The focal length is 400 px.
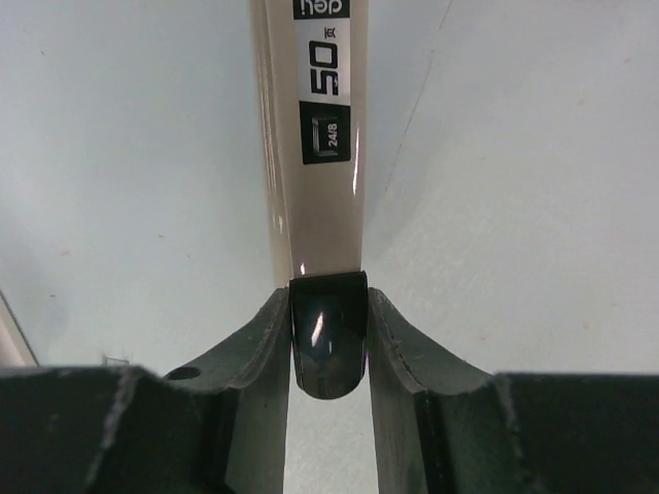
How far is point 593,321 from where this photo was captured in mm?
215

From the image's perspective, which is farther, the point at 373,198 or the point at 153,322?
the point at 153,322

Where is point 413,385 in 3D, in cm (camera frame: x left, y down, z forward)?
(-1.2, 2.1, 6.2)

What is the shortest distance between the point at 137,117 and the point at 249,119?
0.05 m

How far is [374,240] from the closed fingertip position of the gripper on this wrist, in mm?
58

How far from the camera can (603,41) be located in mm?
169

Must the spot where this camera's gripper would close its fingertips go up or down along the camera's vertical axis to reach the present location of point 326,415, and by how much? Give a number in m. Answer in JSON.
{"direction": "down", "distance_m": 0.081}

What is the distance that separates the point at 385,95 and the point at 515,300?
0.406ft

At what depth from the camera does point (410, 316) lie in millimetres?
214

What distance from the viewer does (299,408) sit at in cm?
23.5

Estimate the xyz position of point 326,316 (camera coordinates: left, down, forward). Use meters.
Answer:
(0.002, 0.021, 0.128)

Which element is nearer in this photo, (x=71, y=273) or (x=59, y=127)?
(x=59, y=127)

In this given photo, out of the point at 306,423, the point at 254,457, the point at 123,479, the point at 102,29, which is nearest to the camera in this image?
the point at 123,479

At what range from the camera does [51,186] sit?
0.624ft

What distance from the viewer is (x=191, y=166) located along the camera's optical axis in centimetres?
18.7

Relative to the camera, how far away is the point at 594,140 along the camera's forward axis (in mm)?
183

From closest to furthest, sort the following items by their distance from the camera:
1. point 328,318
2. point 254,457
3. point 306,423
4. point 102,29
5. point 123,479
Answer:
point 123,479 → point 254,457 → point 328,318 → point 102,29 → point 306,423

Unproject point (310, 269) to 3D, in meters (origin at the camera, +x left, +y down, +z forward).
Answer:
(0.007, 0.006, 0.121)

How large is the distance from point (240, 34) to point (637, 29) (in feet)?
0.55

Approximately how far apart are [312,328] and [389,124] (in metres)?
0.10

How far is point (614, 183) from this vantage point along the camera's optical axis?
7.45 inches

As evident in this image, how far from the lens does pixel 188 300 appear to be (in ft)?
0.69

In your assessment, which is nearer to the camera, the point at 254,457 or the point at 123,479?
the point at 123,479

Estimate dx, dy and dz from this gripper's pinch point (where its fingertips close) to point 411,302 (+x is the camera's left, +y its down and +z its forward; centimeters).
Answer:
(-4.2, 1.1, 6.2)

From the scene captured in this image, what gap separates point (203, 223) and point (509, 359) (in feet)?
0.59

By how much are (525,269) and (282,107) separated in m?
0.16

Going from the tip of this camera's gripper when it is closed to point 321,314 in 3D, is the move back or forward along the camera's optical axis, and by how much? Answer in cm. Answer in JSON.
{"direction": "back", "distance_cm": 2.2}
